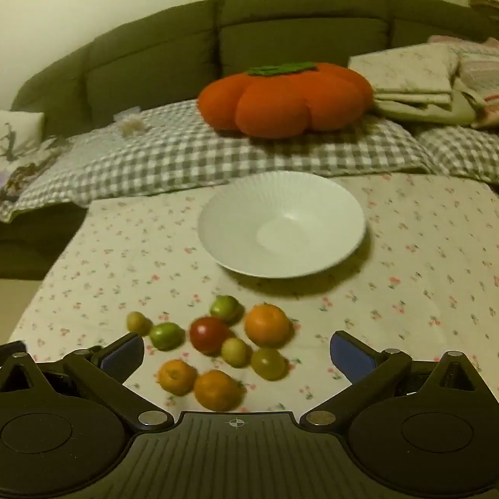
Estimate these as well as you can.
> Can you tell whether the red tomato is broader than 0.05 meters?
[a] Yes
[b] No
[b]
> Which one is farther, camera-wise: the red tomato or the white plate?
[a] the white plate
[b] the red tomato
[a]
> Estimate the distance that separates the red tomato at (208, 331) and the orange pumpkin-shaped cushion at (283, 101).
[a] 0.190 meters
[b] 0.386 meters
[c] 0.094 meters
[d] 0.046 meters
[b]
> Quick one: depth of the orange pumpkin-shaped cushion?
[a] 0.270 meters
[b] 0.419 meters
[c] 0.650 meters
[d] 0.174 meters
[b]
